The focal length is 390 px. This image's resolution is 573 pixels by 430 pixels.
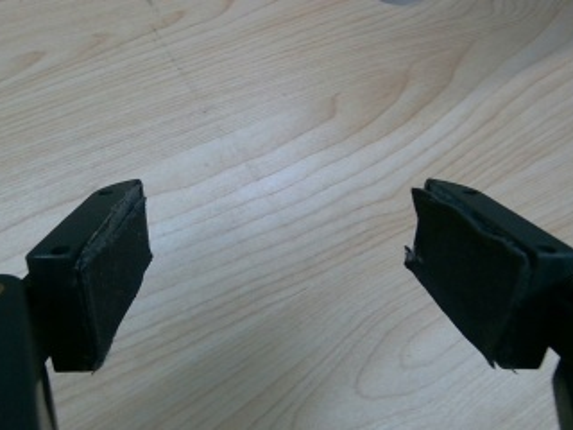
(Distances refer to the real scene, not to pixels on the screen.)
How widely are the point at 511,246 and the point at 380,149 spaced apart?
5.26 inches

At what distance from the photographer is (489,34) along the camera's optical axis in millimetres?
262

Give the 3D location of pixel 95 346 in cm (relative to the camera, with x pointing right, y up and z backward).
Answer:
(-3.8, -2.6, -7.3)

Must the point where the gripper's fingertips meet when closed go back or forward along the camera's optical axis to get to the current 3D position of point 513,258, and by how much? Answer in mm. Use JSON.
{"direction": "back", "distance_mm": 31}

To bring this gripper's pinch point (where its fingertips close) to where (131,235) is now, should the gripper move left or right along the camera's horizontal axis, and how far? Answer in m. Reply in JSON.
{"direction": "left", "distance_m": 0.034}

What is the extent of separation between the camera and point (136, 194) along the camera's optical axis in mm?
98

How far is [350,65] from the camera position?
23.1 cm

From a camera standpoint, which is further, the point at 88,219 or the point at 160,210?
the point at 160,210

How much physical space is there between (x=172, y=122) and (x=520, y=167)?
184mm

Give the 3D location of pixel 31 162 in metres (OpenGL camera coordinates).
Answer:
(-0.120, 0.025, -0.173)

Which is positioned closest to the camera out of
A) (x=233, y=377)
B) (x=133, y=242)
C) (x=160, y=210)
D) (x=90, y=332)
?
(x=90, y=332)

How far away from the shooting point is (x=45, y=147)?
0.581ft

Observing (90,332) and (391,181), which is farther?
(391,181)

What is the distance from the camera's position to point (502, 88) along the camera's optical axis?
0.240m

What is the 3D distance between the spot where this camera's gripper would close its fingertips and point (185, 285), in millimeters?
73

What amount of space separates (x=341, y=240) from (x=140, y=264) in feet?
0.335

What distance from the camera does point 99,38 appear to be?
213mm

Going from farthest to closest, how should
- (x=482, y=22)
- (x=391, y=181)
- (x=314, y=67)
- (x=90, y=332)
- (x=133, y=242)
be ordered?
1. (x=482, y=22)
2. (x=314, y=67)
3. (x=391, y=181)
4. (x=133, y=242)
5. (x=90, y=332)

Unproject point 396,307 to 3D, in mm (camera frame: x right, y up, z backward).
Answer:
(46, -39, -170)

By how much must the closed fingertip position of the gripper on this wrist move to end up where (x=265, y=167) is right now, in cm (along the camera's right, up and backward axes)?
(-0.7, 1.9, -8.3)

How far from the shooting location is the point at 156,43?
8.54 inches

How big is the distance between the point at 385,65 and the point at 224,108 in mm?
102

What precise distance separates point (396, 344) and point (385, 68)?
0.515ft

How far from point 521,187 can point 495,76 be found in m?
0.078

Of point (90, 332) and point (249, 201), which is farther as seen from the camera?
point (249, 201)

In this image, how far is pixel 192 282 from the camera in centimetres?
16.0

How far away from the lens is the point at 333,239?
17.9 cm
